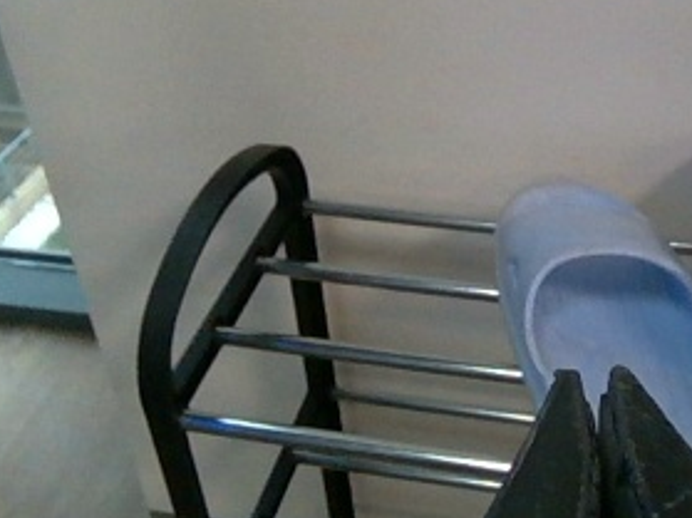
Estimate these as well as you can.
Prompt: Find out if pixel (x=390, y=21) is farther than 1 m from the camera
A. No
B. Yes
Response: A

Prompt: How far from the camera would you say the rack near (x=219, y=316) is?
A. 0.849 m
B. 0.510 m
C. 0.185 m
D. 0.307 m
Response: B

Prompt: How distant is pixel (x=341, y=43) from the rack near (x=219, y=316)?
A. 0.153 m
B. 0.239 m
Response: A

Prompt: quick q: pixel (x=350, y=477) under 0.3 m from the cam?
A. No
B. Yes
Response: A

Prompt: Roughly how far is pixel (x=465, y=11) from pixel (x=455, y=112) in the actual scene?
A. 0.033 m
B. 0.059 m
Response: B

Prompt: Which of pixel (x=207, y=18) or pixel (x=55, y=397) is the shorter distance from the camera?
A. pixel (x=207, y=18)
B. pixel (x=55, y=397)
Response: A

